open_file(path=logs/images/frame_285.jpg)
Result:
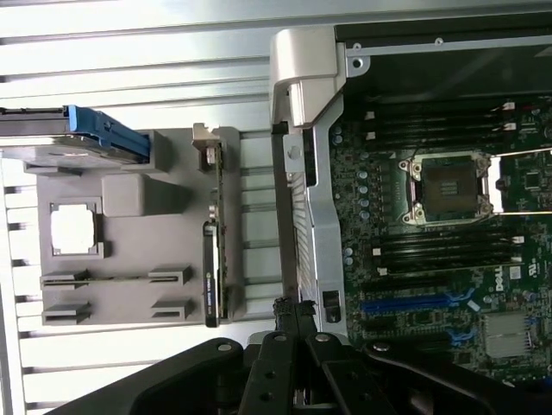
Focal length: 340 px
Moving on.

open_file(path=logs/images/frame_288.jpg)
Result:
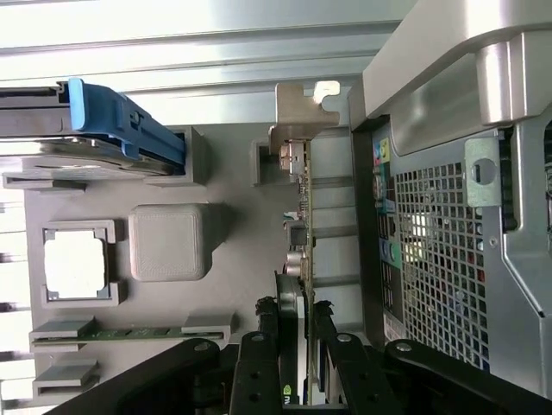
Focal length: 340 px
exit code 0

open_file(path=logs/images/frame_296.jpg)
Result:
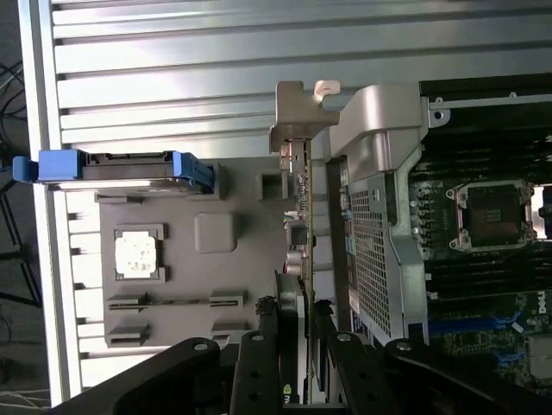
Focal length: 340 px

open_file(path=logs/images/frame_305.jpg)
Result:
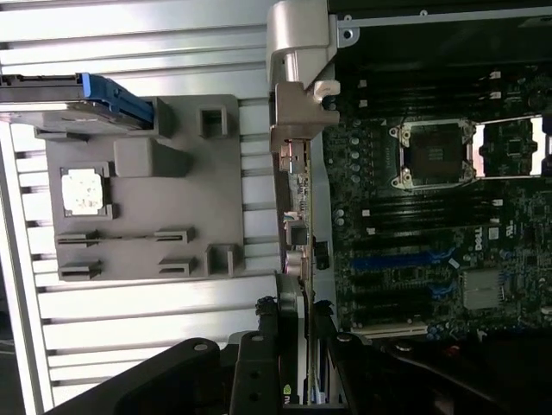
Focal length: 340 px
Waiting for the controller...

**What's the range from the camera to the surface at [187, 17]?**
374 mm.

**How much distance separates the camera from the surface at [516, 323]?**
401 mm.

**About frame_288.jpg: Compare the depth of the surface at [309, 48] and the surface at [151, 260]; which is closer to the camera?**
The surface at [151, 260].

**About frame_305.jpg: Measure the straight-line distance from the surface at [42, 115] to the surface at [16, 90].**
25 mm.

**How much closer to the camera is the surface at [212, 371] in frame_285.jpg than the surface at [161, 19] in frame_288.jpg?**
171 mm.

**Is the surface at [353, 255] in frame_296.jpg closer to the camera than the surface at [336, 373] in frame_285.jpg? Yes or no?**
No.

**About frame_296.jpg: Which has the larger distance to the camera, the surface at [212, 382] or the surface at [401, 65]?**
The surface at [401, 65].

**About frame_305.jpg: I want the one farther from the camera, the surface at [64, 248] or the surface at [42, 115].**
The surface at [64, 248].

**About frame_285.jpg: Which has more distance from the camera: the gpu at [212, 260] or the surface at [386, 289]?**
The surface at [386, 289].

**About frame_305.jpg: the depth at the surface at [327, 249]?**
234 mm.

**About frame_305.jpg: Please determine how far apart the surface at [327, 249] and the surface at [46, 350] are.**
396 mm.

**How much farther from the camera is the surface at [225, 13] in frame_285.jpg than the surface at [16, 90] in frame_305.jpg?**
134 mm.

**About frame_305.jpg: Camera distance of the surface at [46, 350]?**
415 mm.

